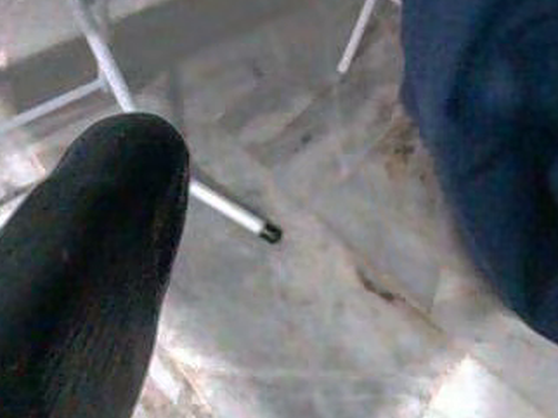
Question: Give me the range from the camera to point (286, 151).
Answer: 125.4cm from the camera.

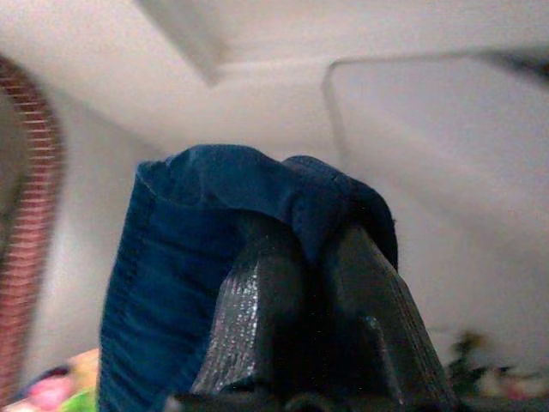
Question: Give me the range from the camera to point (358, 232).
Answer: 7.0cm from the camera.

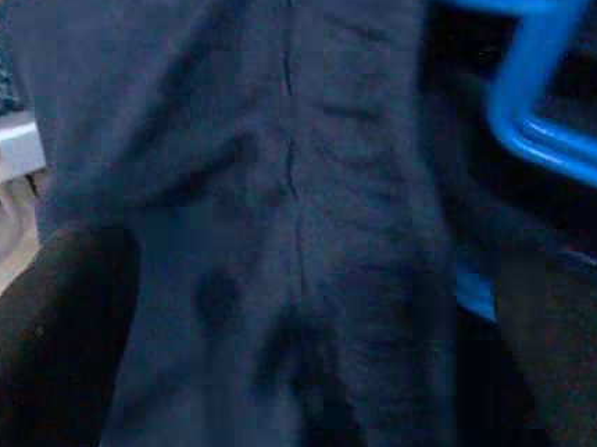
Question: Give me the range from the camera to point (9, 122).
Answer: 58.5cm from the camera.

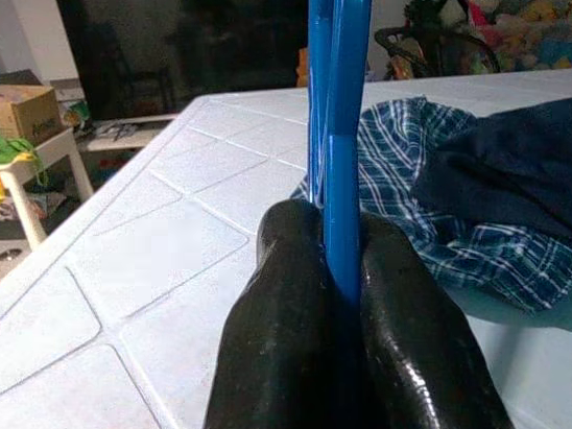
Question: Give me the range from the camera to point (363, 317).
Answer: 6.7cm from the camera.

